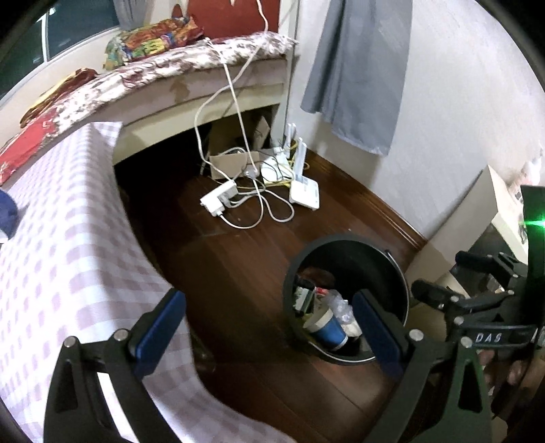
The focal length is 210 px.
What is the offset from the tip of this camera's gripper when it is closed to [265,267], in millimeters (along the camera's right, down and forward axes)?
(-5, 69, 479)

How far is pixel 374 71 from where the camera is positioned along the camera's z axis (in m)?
0.314

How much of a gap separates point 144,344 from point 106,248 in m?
0.130

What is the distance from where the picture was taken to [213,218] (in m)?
0.705

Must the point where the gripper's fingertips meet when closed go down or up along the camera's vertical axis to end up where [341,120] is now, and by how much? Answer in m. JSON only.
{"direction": "up", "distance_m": 0.329}

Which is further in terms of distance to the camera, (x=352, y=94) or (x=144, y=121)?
(x=144, y=121)

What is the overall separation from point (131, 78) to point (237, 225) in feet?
1.871

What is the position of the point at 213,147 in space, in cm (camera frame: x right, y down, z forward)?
(-22.9, -36.3, 81.2)

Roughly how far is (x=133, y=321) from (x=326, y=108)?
0.672 m

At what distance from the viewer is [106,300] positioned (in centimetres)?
10.7

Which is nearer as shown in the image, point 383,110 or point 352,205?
point 383,110

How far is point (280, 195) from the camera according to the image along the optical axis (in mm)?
781

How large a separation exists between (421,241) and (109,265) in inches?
33.59

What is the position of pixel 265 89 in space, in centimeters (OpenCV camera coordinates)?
(-0.5, -54.0, 65.5)

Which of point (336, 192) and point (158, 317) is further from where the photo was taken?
point (336, 192)

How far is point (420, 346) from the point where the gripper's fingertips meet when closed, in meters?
0.097

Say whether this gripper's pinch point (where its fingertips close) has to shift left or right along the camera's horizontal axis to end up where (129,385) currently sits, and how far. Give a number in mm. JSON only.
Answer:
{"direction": "left", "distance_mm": 42}

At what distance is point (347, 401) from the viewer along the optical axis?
37.8 centimetres

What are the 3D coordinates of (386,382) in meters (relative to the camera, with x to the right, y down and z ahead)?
(0.337, 0.425, 0.400)

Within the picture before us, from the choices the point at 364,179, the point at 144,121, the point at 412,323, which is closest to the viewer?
the point at 412,323

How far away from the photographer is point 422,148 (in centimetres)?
46.5

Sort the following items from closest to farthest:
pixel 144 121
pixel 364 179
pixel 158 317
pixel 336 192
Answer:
1. pixel 158 317
2. pixel 144 121
3. pixel 364 179
4. pixel 336 192

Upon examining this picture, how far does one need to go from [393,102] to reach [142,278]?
569 mm

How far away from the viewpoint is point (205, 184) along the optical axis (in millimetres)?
810

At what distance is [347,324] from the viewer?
1.391ft

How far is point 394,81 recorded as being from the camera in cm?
30.9

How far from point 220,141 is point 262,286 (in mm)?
664
